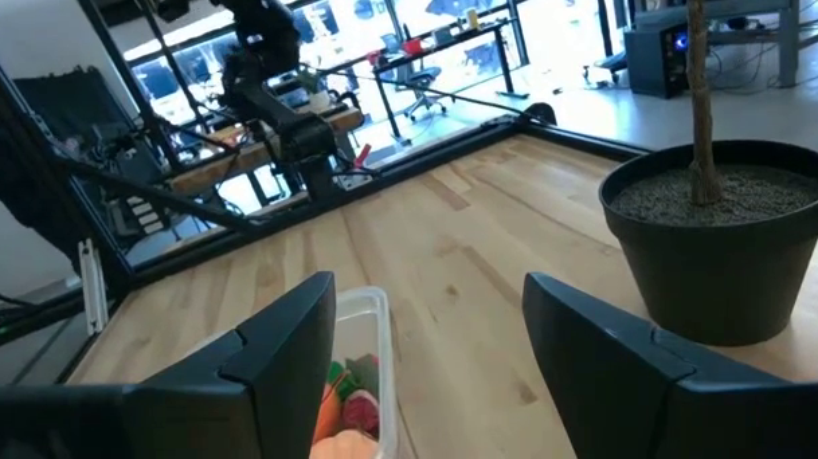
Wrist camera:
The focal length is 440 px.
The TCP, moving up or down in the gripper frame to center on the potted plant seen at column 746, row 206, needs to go 2.6 centimetres down.
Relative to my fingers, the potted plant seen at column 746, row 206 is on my right.
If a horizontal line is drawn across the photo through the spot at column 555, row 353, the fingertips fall above it.
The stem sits 23.4 centimetres from the gripper's fingertips.
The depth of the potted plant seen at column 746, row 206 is 25.1 centimetres.
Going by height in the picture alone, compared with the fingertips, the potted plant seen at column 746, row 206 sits higher.
